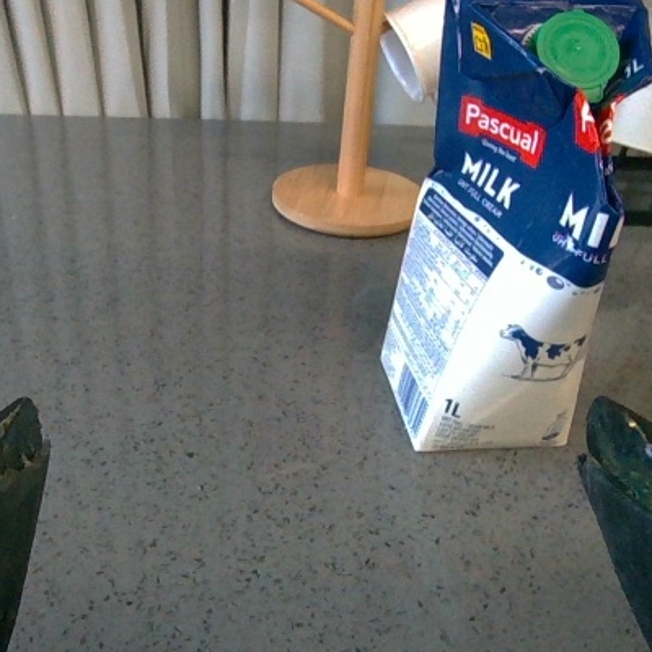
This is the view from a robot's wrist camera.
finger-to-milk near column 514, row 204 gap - 18.5 cm
